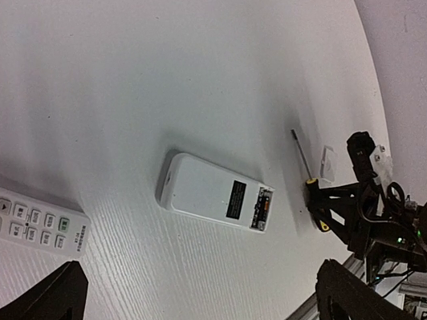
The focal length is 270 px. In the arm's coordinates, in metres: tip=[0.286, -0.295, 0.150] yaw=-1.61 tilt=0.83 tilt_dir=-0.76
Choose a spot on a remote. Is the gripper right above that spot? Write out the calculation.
Remote: pixel (204, 189)
Spot straight below the gripper: (99, 225)
Error right in the image ≈ 0.091 m
Error up in the image ≈ 0.031 m
Image right, in the arm's axes = (cos(yaw), sin(yaw)) = (cos(-1.61), sin(-1.61)) = (-0.039, -0.999)
Image up, in the arm's axes = (-sin(yaw), cos(yaw)) = (0.999, -0.039)
Move = error right × image right + error up × image up = 0.091 × (-0.039, -0.999) + 0.031 × (0.999, -0.039) = (0.027, -0.092) m
Target = tip + move = (0.286, -0.295) + (0.027, -0.092) = (0.313, -0.387) m
Distance to move = √(0.027² + (-0.092)²) = 0.096 m
Lined up (within 0.02 m)? 0.096 ≥ 0.02, so no
